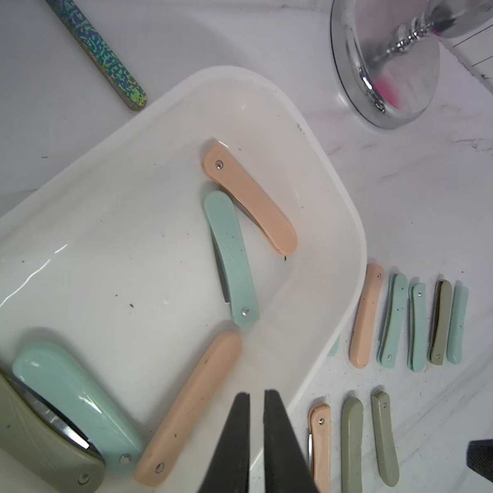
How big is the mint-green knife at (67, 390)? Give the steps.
True size ≈ 9.3 cm
Edge pixels: (25, 348), (137, 460)
Size in the image = √((137 - 25)² + (460 - 348)²) = 158 px
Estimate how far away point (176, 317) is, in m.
0.193
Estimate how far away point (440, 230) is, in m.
0.366
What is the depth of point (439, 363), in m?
0.355
